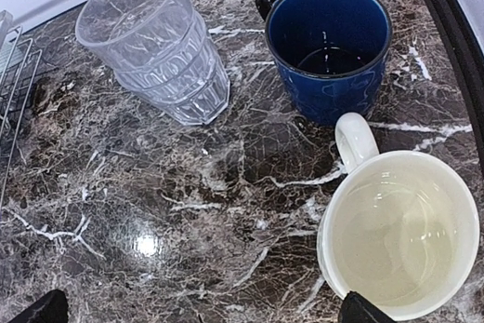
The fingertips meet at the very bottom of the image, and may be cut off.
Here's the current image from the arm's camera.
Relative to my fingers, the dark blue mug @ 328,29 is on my right.
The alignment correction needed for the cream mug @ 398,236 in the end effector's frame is 5.7 in to the right and 2.2 in down.
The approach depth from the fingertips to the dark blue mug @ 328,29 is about 7.9 in.
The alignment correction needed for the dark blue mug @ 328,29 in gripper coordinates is 4.1 in to the right and 3.1 in up.
